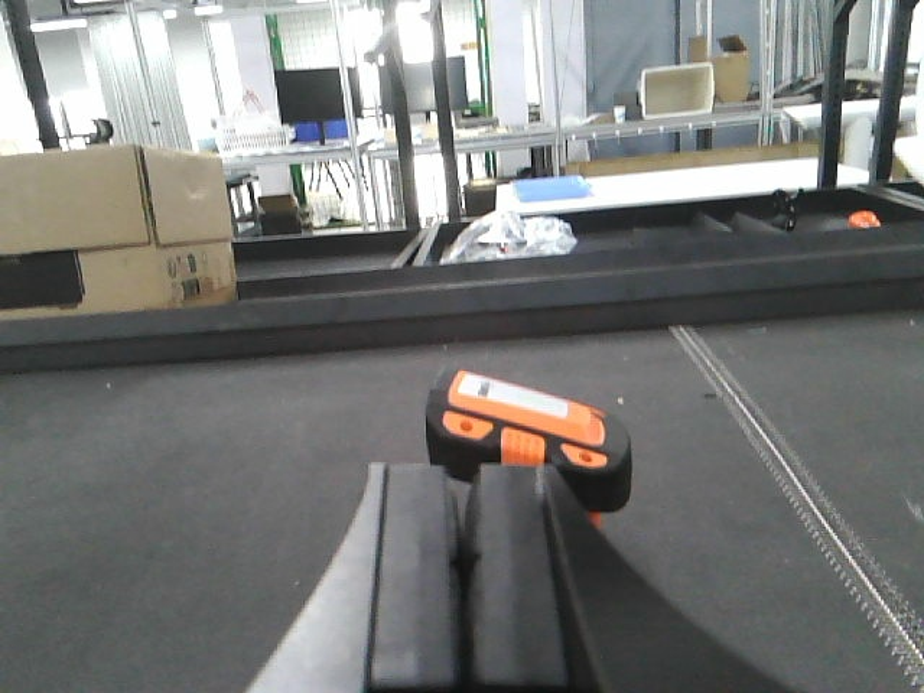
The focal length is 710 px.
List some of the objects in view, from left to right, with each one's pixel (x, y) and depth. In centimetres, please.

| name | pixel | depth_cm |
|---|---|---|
| cardboard box | [103, 228] | 96.5 |
| orange object | [464, 426] | 33.3 |
| orange and black device | [472, 419] | 33.7 |
| clear plastic bag | [495, 236] | 169.0 |
| orange object | [537, 410] | 34.7 |
| orange object | [585, 458] | 33.1 |

